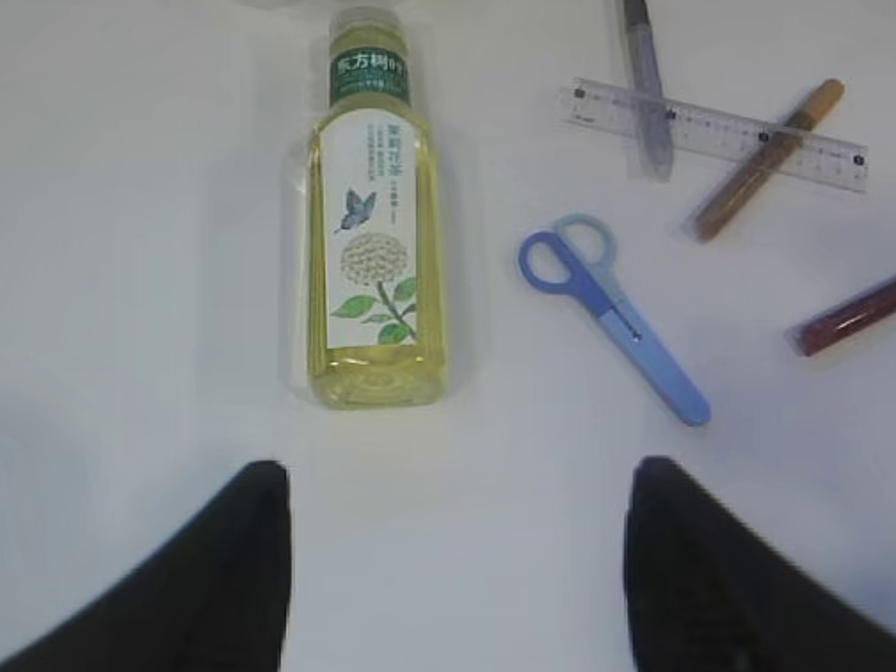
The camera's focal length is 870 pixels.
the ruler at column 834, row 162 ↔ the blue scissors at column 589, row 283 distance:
15.1 cm
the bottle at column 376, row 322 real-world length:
20.2 cm
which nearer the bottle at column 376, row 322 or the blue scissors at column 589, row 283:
the bottle
